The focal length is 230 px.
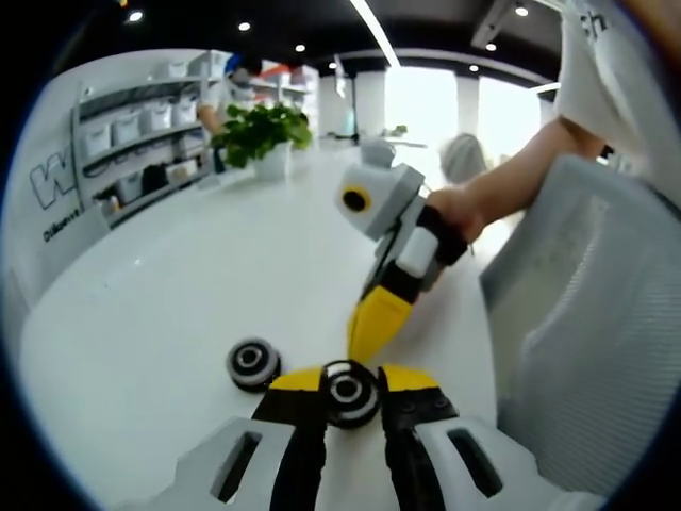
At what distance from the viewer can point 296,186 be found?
625 millimetres

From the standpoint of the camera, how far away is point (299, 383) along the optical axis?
0.288ft

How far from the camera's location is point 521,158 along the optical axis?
0.616ft

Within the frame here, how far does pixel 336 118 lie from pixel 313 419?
18.111 feet

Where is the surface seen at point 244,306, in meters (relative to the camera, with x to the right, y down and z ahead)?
(-0.110, 0.048, 0.221)

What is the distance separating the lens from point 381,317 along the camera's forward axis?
133mm

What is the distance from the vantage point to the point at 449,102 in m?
3.823

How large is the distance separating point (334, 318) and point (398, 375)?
117mm

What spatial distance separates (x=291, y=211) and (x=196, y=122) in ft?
7.083

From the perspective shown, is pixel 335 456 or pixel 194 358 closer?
pixel 335 456

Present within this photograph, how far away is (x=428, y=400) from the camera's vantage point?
0.073 metres

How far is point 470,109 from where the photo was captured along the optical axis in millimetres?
3736

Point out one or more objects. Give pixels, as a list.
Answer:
- white wall (52,213)

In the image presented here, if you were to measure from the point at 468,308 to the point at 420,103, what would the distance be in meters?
5.514

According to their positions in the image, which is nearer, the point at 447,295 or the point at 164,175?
the point at 447,295

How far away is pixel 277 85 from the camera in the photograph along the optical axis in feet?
8.306

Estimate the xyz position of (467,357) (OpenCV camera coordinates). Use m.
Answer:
(0.101, 0.080, 0.159)

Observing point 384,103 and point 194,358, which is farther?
point 384,103
